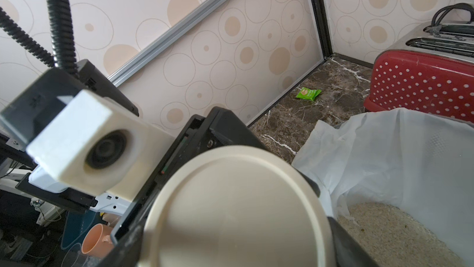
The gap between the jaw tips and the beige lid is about 8 mm.
